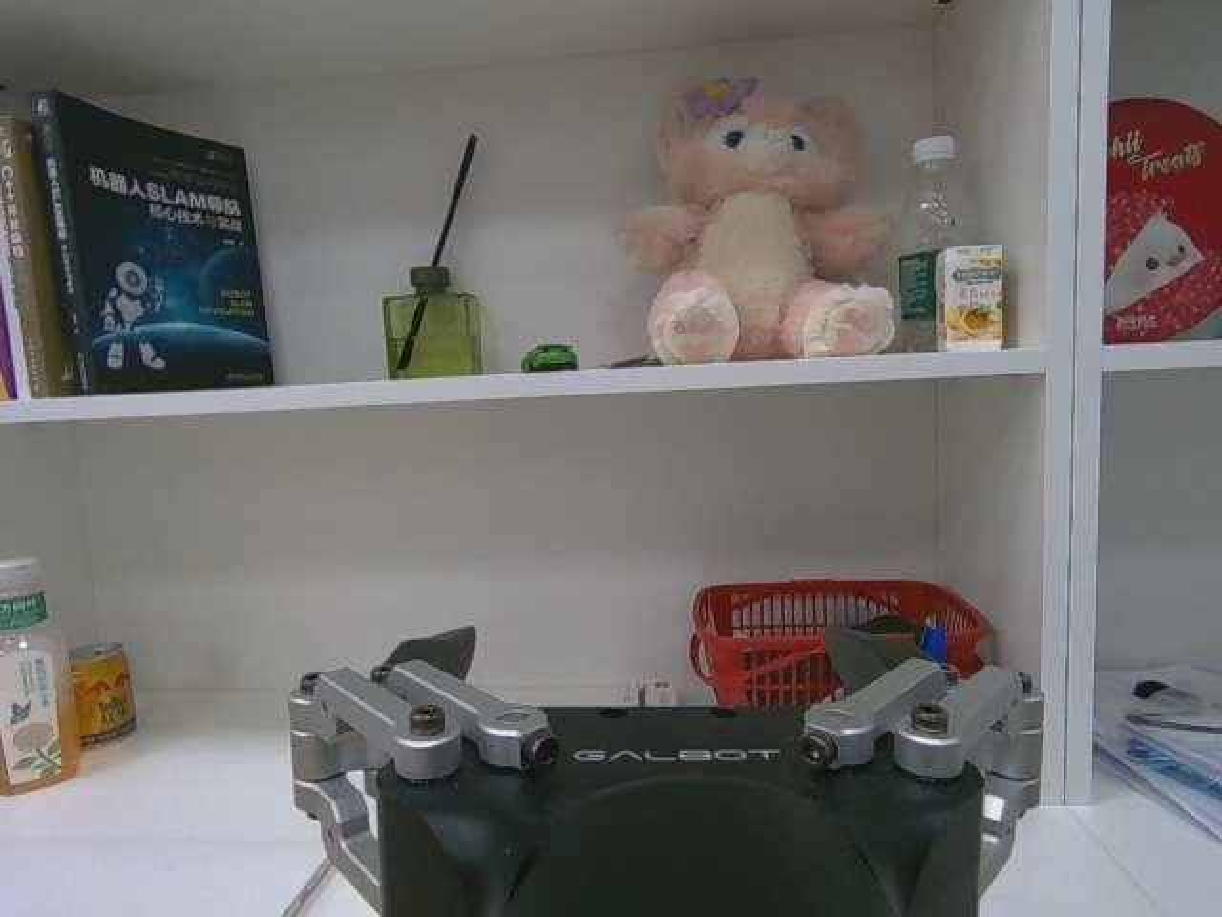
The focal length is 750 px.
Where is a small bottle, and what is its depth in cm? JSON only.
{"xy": [430, 323], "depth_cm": 77.5}
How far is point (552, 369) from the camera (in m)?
0.612
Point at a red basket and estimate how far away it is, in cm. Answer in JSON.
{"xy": [783, 669], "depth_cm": 63.9}
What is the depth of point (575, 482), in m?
0.817
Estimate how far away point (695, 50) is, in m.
0.747
